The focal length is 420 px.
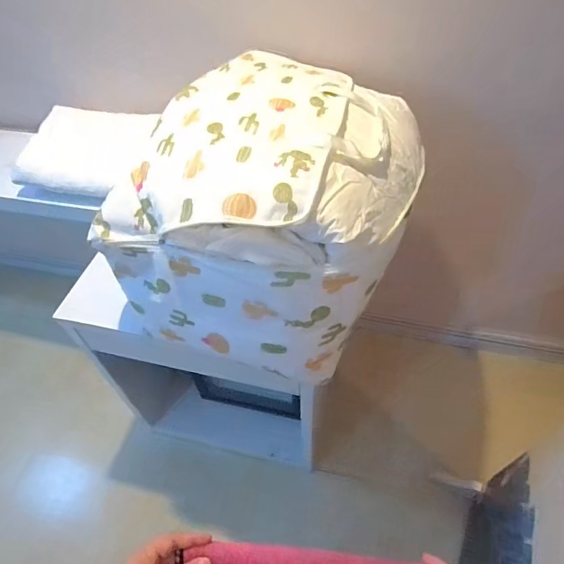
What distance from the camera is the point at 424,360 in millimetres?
1666

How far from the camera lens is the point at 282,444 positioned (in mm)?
1492

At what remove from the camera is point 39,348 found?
197.2 cm

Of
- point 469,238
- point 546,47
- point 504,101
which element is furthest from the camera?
point 469,238

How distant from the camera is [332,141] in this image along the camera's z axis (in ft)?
2.216

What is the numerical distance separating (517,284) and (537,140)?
480 millimetres

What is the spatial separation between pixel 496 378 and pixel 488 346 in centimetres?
11.8

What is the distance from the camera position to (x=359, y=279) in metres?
0.664

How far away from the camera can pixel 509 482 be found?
99.1 cm

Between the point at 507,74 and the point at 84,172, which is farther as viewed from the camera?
the point at 507,74

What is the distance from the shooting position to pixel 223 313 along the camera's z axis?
0.709m

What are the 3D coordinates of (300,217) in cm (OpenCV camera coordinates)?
(2.6, -9.0, 59.1)

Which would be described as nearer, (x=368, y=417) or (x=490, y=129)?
(x=490, y=129)

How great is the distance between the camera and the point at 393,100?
0.919 metres

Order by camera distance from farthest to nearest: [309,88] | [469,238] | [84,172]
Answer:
[469,238]
[84,172]
[309,88]

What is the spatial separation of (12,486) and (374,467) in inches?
53.25

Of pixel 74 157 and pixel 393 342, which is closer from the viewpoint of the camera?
pixel 74 157

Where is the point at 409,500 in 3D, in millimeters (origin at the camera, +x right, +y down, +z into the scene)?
(458, 791, 1469)

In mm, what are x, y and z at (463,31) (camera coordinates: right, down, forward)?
(600, -826, 1427)

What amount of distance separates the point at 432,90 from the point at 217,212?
128.8cm

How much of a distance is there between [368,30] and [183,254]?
4.024ft

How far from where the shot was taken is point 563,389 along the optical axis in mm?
1310

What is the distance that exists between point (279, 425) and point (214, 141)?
3.686ft
